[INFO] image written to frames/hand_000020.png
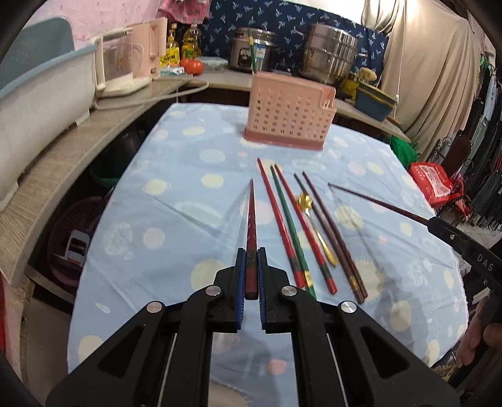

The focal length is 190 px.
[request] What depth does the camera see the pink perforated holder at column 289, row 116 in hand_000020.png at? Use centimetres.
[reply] 35.9 cm
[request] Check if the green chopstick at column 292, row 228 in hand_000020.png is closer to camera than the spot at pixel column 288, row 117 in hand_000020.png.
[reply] yes
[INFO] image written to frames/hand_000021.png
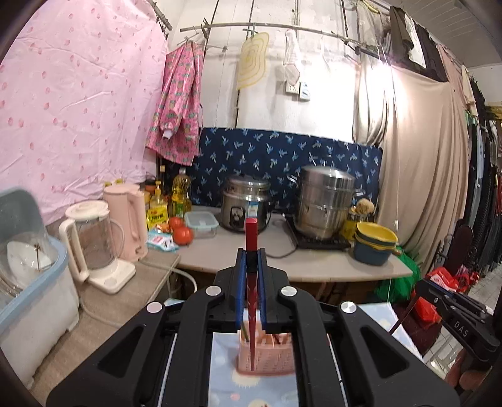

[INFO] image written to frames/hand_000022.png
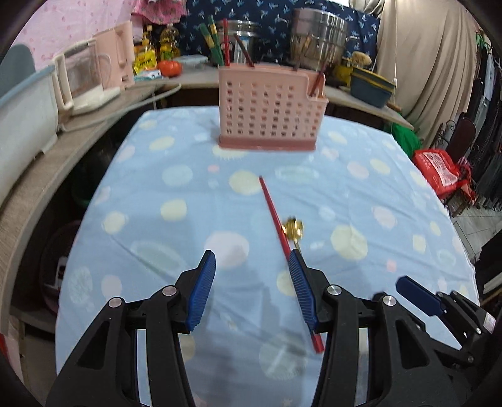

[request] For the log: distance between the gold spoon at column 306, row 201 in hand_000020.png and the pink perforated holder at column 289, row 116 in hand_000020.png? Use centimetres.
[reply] 18.9 cm
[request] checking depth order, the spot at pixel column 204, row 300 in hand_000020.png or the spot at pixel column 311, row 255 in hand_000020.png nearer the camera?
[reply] the spot at pixel column 204, row 300 in hand_000020.png
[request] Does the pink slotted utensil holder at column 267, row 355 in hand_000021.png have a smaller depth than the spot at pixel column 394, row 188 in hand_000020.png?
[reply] yes
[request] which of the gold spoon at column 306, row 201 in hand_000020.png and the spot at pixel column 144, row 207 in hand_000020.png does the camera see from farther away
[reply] the gold spoon at column 306, row 201 in hand_000020.png
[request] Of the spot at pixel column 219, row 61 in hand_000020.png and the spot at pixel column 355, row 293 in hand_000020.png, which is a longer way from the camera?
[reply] the spot at pixel column 219, row 61 in hand_000020.png
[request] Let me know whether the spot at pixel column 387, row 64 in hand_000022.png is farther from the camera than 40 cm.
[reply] yes
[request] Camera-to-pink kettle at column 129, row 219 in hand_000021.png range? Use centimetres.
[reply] 50.7 cm
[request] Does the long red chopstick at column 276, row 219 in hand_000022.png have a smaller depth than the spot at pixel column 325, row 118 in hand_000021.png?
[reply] yes
